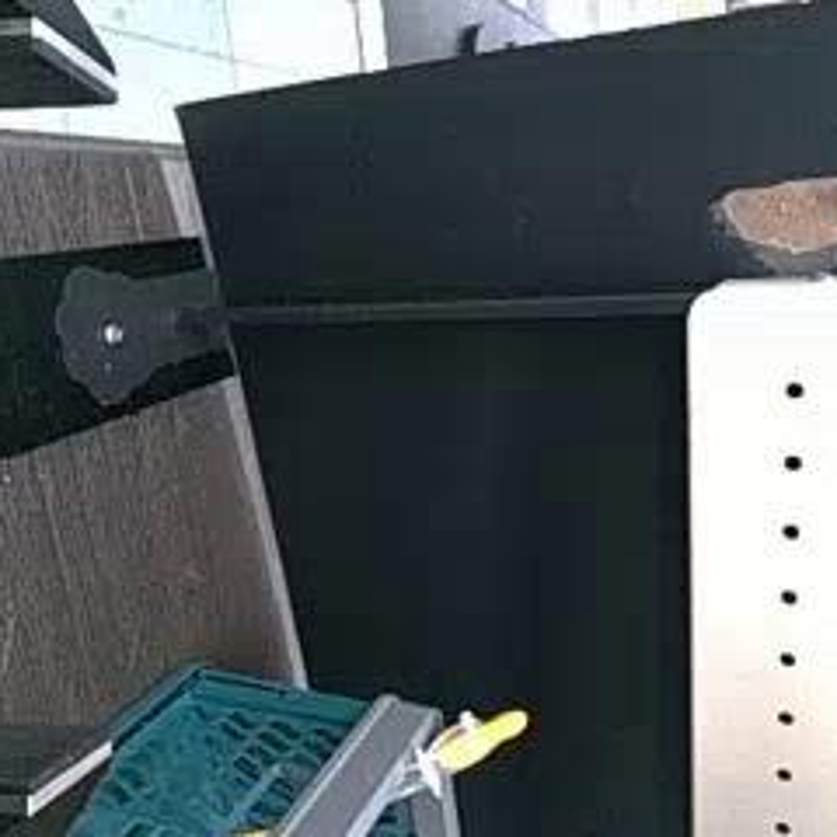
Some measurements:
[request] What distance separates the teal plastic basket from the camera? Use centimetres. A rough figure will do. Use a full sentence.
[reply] From where the picture was taken, the teal plastic basket is about 36cm away.
